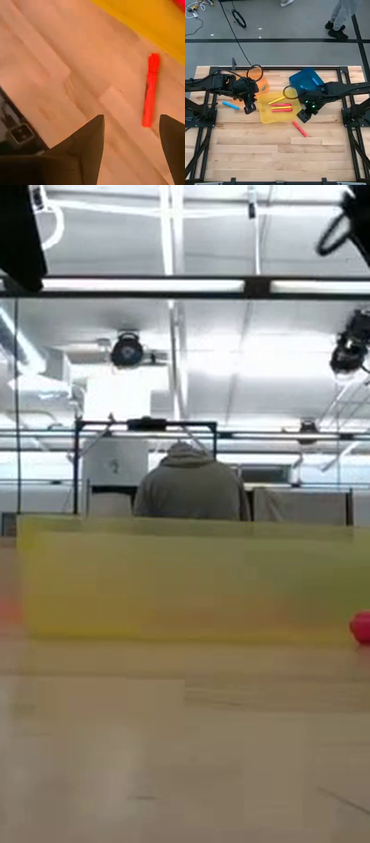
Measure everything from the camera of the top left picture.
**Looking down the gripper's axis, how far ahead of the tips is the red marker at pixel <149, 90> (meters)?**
The red marker at pixel <149, 90> is 0.158m ahead.

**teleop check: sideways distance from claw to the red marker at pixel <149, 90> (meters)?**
Roughly 0.041m to the right for the red marker at pixel <149, 90>.

